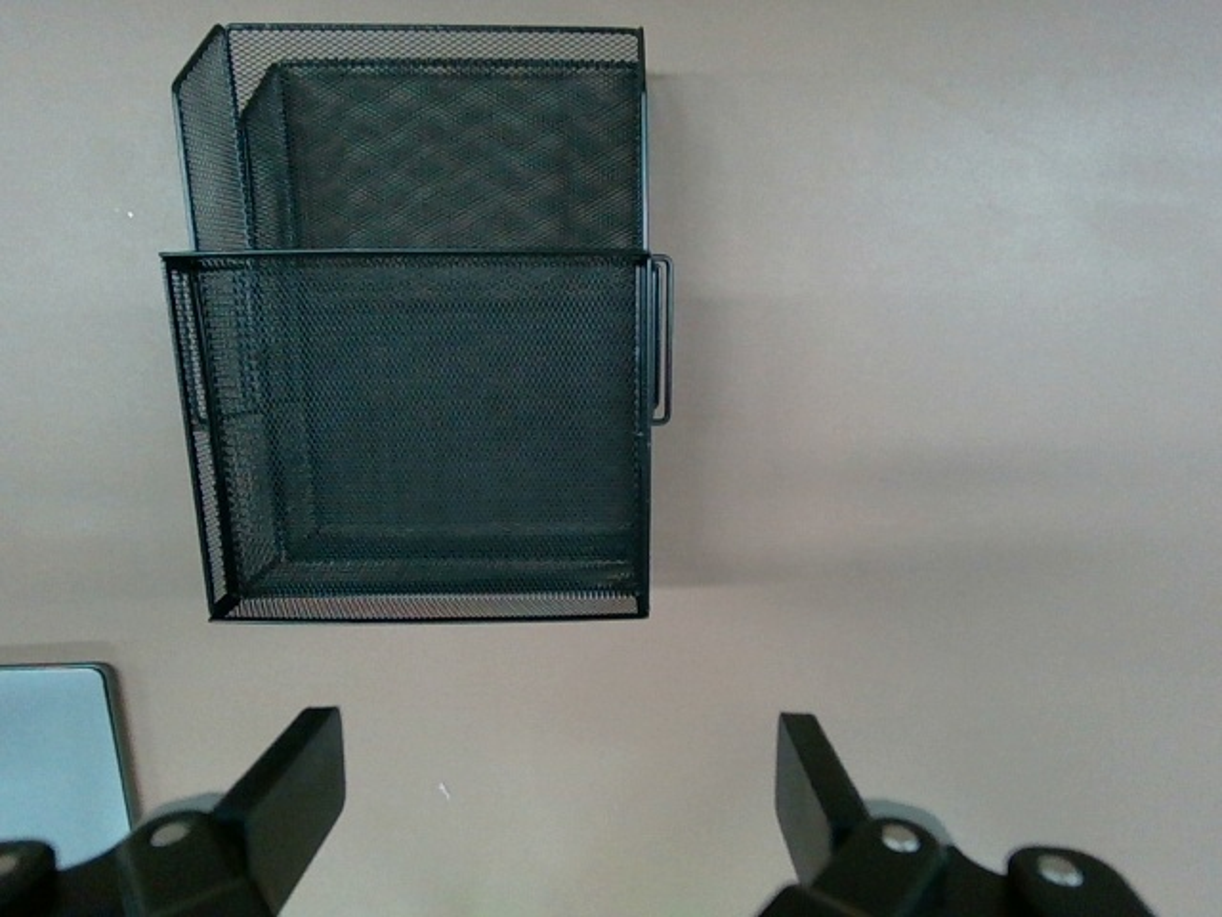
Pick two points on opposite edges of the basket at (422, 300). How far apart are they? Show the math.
True size ≈ 26.5 cm
Edges: (174, 323), (669, 323)
Apparent size = 669 − 174 = 495 px
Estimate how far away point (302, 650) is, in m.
0.58
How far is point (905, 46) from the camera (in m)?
0.49
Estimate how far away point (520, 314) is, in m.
0.52
